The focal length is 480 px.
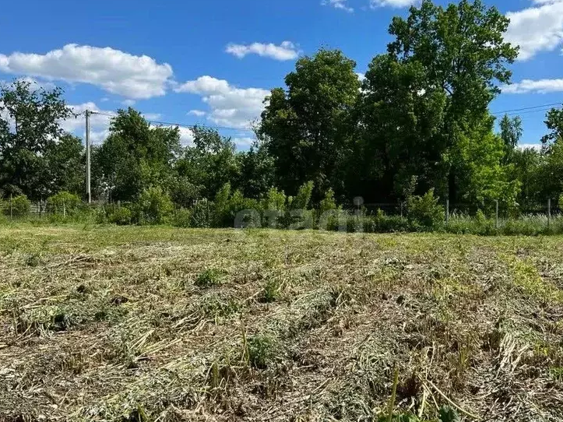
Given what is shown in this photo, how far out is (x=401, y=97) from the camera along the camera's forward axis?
24.0 meters

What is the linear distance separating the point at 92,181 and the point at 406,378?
43675mm

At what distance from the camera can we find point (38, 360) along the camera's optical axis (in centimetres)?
359

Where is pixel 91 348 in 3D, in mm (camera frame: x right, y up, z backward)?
(-1502, -1091, -3872)

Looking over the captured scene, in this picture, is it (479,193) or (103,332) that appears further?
(479,193)

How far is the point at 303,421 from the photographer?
8.43 feet

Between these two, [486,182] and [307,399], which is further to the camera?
[486,182]

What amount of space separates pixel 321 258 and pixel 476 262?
2.88 metres

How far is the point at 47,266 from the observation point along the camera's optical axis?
25.6 feet

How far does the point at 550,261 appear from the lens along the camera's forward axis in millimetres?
8905

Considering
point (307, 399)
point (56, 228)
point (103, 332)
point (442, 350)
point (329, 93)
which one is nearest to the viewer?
point (307, 399)

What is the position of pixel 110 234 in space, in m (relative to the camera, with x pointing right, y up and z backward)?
(-5.38, -0.76, -15.55)

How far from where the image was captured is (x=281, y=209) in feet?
68.3

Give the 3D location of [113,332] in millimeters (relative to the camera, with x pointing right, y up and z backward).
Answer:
(-1484, -1073, -4320)

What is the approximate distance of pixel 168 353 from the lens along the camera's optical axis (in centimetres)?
375

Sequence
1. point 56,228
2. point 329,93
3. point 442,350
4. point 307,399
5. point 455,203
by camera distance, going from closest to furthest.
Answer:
point 307,399 → point 442,350 → point 56,228 → point 455,203 → point 329,93

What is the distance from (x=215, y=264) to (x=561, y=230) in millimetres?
13917

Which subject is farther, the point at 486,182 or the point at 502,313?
the point at 486,182

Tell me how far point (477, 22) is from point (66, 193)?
74.6 ft

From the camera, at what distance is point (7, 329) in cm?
438

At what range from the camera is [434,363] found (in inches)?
135

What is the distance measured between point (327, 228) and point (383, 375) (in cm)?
1694

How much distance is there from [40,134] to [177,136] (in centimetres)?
1450
